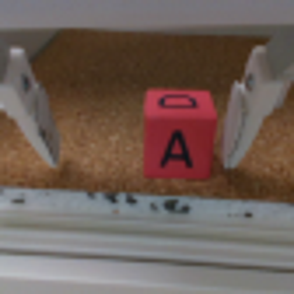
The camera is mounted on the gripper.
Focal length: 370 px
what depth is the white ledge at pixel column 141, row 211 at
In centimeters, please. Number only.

18.9

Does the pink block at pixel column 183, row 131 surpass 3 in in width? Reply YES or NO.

NO

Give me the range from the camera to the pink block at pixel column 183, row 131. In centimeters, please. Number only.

17.8

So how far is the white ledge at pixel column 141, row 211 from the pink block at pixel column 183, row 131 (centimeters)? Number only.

4.7

